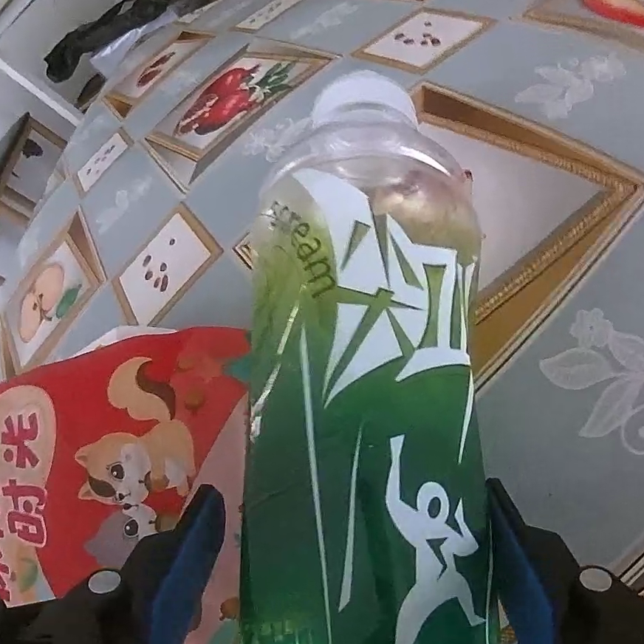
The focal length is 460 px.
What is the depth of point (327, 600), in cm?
7.6
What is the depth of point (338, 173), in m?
0.105
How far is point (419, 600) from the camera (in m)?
0.078
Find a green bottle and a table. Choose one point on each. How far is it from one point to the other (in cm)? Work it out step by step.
Green bottle: pixel (372, 445), depth ~ 8.8 cm
Table: pixel (608, 275), depth ~ 13.2 cm
Gap across the image ~ 9.6 cm
Depth gap = 13.2 - 8.8 = 4.4 cm
Distance = sqrt(gap across the image**2 + depth gap**2) = sqrt(9.6**2 + 4.4**2) = 10.6 cm
